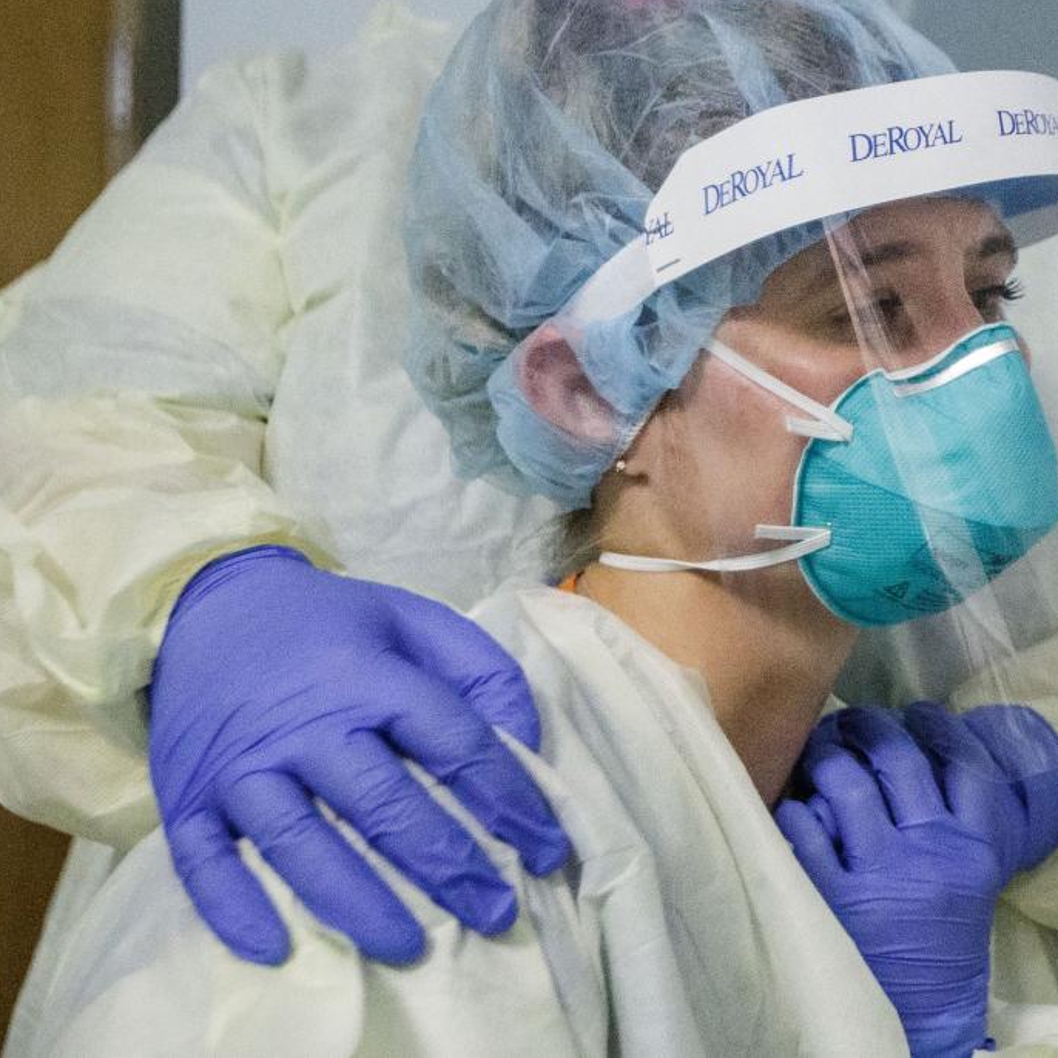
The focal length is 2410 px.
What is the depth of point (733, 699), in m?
1.01
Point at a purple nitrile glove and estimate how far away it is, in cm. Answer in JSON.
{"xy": [343, 744], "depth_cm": 88.2}
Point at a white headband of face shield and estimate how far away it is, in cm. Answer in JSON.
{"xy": [852, 173], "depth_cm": 92.7}
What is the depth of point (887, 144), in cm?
93.3
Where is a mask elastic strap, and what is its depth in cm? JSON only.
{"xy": [737, 562], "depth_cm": 98.8}
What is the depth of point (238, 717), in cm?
92.0
